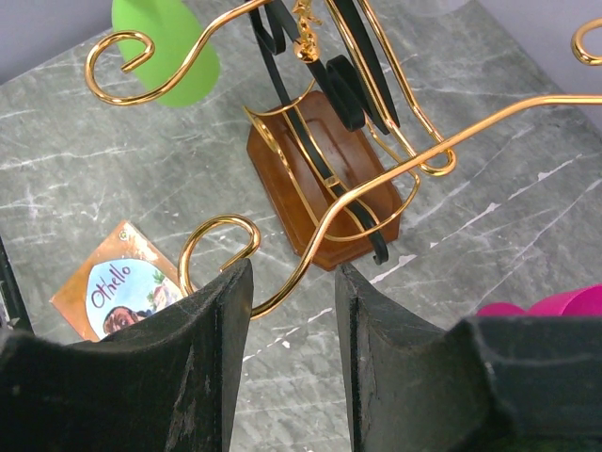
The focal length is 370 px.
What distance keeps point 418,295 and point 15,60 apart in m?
0.653

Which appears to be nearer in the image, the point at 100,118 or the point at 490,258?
the point at 490,258

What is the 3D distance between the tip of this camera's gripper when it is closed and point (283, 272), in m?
0.283

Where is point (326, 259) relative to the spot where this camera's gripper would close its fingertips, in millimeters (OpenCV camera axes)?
(24, 23, 264)

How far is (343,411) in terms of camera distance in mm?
386

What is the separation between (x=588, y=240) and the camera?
1.350ft

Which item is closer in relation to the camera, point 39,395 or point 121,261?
point 39,395

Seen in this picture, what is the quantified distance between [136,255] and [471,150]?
42.2 cm

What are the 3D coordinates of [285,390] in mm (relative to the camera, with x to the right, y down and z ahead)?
(-24, 179, 395)

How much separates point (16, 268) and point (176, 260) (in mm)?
206

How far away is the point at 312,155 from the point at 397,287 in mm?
178

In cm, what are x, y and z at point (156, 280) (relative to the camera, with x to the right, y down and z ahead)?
(-17.6, 6.6, 42.8)

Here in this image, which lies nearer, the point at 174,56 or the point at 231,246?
the point at 174,56

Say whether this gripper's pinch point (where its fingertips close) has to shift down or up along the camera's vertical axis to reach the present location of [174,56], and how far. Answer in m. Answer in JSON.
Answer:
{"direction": "up", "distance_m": 0.165}

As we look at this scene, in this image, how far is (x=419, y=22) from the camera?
1.640 feet

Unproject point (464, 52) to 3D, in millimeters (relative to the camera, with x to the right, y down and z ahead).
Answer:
(206, -225, 483)

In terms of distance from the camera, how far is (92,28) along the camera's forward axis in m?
0.556

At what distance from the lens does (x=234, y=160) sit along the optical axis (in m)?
0.468

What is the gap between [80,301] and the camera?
1.415ft

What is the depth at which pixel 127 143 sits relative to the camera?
1.593 feet

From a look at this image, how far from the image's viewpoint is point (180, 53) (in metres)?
0.328

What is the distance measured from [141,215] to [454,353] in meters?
0.473

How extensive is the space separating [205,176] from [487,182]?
34.3 cm

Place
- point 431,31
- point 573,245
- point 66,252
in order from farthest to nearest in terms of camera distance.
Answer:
point 431,31 > point 66,252 > point 573,245

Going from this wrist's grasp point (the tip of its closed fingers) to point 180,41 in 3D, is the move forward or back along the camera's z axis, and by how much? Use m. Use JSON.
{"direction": "forward", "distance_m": 0.173}

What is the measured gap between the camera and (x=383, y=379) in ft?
0.217

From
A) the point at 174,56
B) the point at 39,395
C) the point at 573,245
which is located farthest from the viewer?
the point at 573,245
